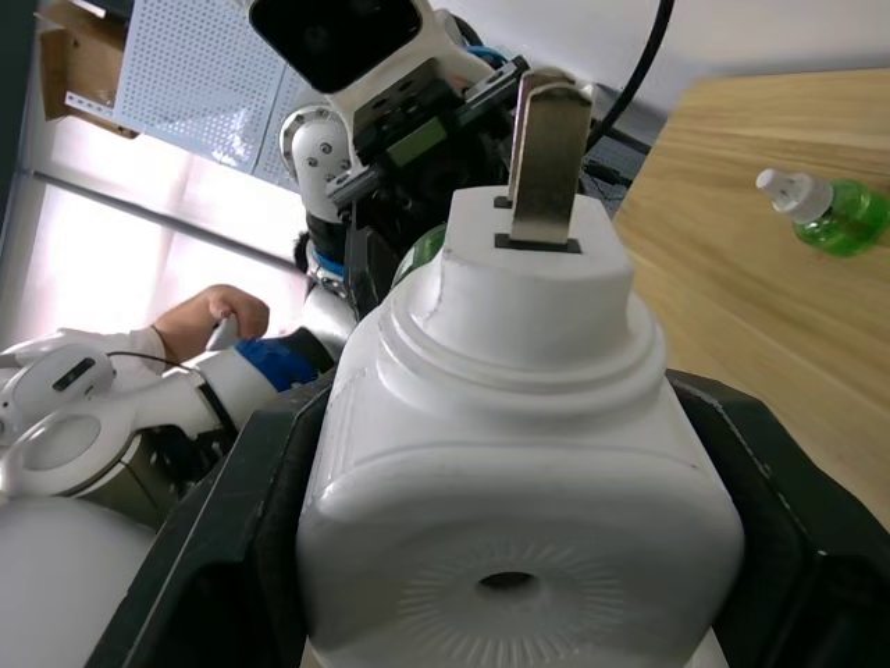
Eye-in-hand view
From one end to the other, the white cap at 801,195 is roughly 5 centimeters.
